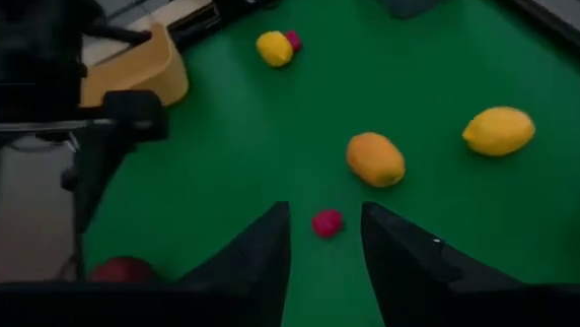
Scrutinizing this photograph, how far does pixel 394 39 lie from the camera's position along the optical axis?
502mm

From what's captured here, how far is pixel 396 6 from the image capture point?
51.1 cm

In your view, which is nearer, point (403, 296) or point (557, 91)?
point (403, 296)

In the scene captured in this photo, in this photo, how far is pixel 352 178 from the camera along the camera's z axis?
417 mm

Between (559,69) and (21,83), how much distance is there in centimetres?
55.0

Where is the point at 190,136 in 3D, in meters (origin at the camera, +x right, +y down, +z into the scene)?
(-0.158, -0.043, 0.529)

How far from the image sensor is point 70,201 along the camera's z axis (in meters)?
0.541

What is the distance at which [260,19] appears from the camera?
617 mm

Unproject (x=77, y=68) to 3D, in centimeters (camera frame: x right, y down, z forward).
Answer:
(-17.1, -7.6, 26.8)

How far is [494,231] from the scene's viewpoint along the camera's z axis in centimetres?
34.2

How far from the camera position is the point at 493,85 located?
0.419 meters

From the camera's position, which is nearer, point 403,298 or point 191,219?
point 403,298

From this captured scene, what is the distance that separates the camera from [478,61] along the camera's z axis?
1.451ft

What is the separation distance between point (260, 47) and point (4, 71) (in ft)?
1.190

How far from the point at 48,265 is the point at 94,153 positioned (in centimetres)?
36.5

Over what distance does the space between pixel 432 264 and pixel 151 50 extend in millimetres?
651

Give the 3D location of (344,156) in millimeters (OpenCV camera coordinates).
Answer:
(72, -9, 434)

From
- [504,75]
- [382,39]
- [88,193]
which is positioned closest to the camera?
[88,193]

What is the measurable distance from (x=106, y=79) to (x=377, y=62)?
48.3 cm

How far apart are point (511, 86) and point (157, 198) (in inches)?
19.90

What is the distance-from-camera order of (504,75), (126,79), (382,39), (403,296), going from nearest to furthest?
(403,296), (504,75), (382,39), (126,79)

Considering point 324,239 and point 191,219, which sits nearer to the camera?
point 324,239

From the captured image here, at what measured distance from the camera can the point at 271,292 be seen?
0.237 ft
